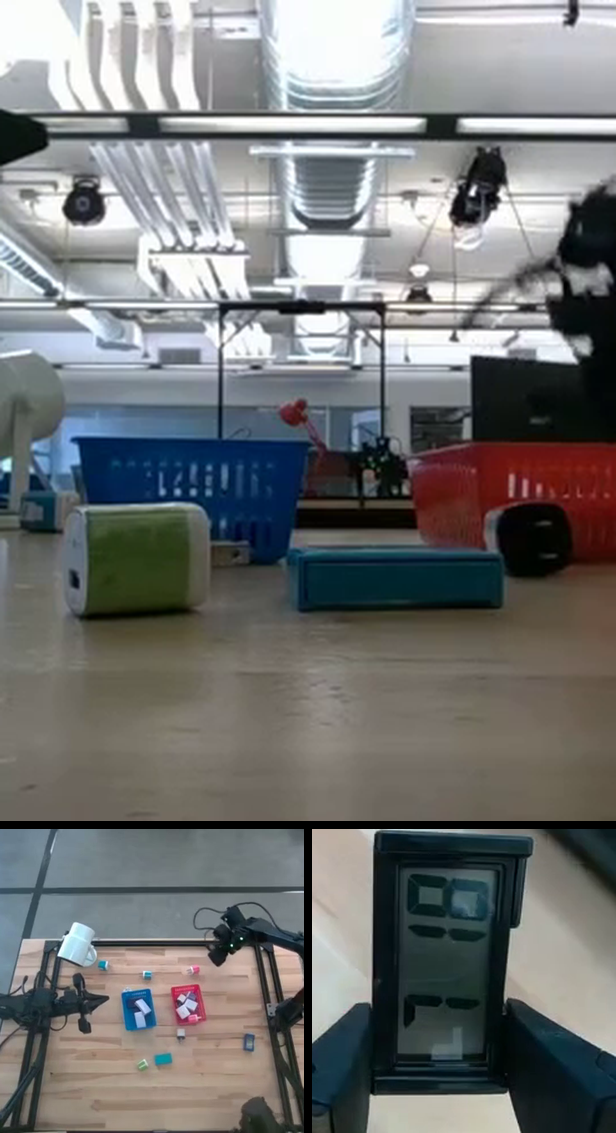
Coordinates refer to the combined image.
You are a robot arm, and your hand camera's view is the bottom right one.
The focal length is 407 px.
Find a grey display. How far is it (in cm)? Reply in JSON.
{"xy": [448, 959], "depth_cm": 9.6}
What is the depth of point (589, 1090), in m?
0.062
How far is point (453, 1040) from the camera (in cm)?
9.9
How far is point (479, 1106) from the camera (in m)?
0.179
